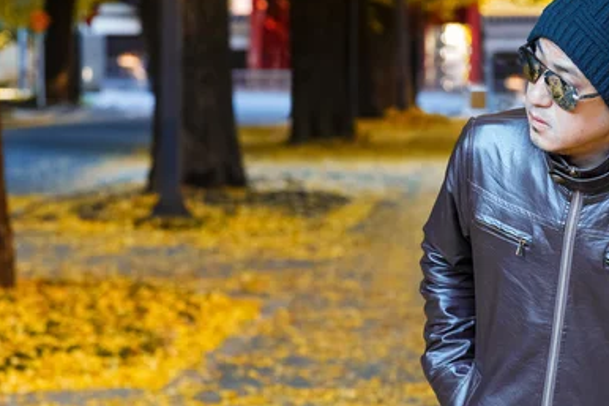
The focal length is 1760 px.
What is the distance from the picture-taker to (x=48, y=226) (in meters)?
16.4

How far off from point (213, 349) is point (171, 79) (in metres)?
7.15

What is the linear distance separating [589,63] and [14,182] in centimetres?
2074

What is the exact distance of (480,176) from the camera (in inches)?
126

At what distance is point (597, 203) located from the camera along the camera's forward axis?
10.0ft

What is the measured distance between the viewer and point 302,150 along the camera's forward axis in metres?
29.9

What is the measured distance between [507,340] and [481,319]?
0.32 feet

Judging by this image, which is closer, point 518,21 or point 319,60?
point 319,60

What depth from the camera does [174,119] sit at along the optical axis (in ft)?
53.8

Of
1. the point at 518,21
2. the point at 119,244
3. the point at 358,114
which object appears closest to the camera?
the point at 119,244

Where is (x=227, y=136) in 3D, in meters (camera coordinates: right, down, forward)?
(-0.85, -0.73, 19.53)

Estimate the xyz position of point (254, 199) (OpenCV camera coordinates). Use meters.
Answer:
(-0.53, -0.03, 18.66)

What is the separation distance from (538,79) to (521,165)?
172 mm

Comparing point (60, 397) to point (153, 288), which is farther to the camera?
point (153, 288)

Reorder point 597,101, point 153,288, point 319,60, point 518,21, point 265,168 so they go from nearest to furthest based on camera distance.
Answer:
point 597,101 < point 153,288 < point 265,168 < point 319,60 < point 518,21

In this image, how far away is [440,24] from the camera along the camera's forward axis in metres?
72.3

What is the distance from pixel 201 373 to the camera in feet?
28.8

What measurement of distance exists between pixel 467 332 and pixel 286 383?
5268 millimetres

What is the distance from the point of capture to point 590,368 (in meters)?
3.08

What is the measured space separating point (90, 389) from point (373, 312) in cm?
306

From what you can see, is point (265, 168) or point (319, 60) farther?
point (319, 60)

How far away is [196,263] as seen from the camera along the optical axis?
13471 mm

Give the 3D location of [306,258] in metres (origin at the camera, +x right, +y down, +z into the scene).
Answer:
(0.02, 0.44, 13.92)
